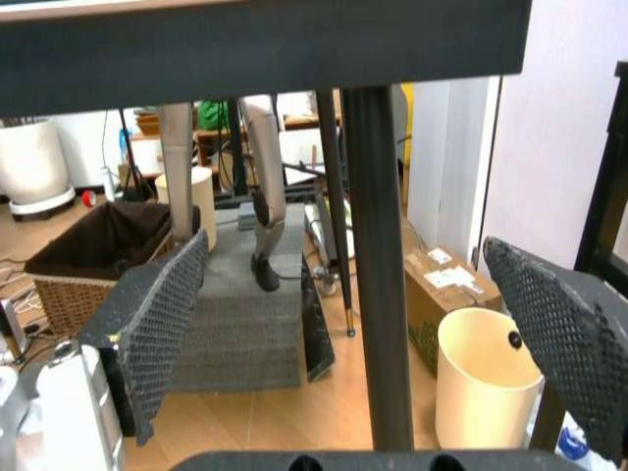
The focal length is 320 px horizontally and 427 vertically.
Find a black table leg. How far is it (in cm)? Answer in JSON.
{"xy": [367, 112], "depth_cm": 26.2}
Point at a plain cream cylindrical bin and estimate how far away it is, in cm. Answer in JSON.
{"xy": [492, 417], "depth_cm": 65.9}
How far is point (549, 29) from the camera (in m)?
0.74
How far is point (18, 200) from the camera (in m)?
2.12
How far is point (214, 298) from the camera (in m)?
1.16
